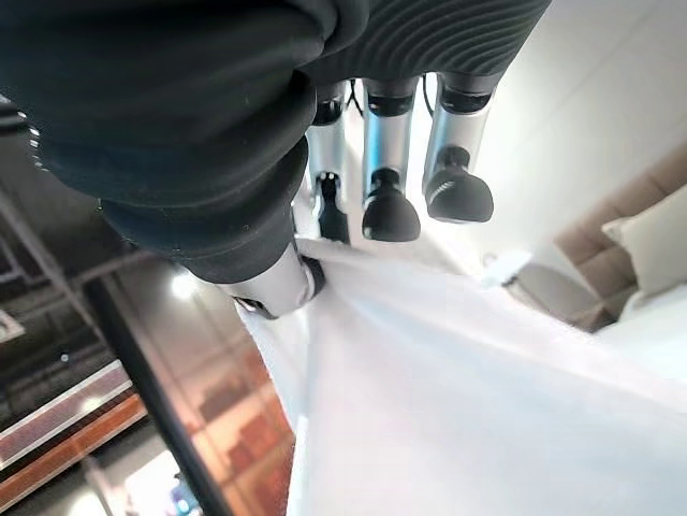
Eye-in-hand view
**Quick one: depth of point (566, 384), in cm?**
It's roughly 12.6 centimeters from the lens.

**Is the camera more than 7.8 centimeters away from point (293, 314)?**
Yes.

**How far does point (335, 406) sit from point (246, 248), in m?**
About 0.081 meters, straight-line.

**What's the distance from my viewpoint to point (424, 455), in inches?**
Approximately 4.9 inches.

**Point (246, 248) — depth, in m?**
Estimated at 0.092 meters.

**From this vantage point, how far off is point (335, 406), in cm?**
About 13.9 centimeters from the camera.

